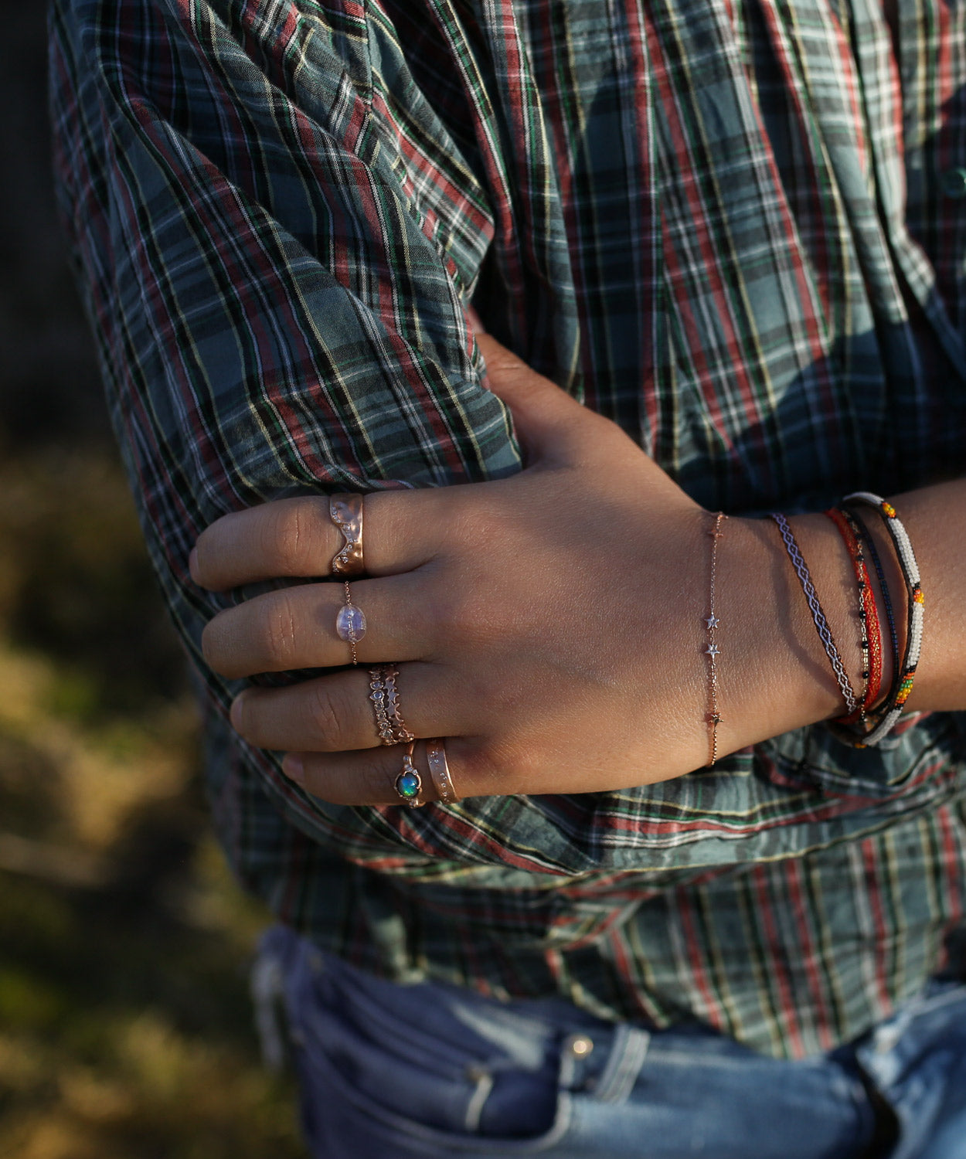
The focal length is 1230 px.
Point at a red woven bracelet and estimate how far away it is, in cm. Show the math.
Position in the image: (864, 616)
Edge pixels: (845, 512), (864, 718)
Span in the image = √((864 - 845)² + (718 - 512)²) = 207 px
True span ≈ 4.7 cm
Distance = focal length · true span / span in the image = 1230 · 4.7 / 207 = 27.9 cm
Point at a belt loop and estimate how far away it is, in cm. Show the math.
Position in the image: (623, 1063)
Edge pixels: (608, 1101), (637, 1027)
Span in the image = √((637 - 608)² + (1101 - 1027)²) = 79 px
True span ≈ 2.5 cm
Distance = focal length · true span / span in the image = 1230 · 2.5 / 79 = 38.9 cm
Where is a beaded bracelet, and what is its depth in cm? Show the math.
Position in the image: (912, 619)
Edge pixels: (889, 503), (891, 730)
Span in the image = √((891 - 889)² + (730 - 503)²) = 227 px
True span ≈ 5.2 cm
Distance = focal length · true span / span in the image = 1230 · 5.2 / 227 = 28.2 cm
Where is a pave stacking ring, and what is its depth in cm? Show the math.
Position in the image: (350, 535)
Edge pixels: (345, 495), (350, 576)
Span in the image = √((350 - 345)² + (576 - 495)²) = 81 px
True span ≈ 1.9 cm
Distance = focal length · true span / span in the image = 1230 · 1.9 / 81 = 28.9 cm
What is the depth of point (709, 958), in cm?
36.8
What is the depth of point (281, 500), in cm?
28.3
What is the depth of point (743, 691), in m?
0.281
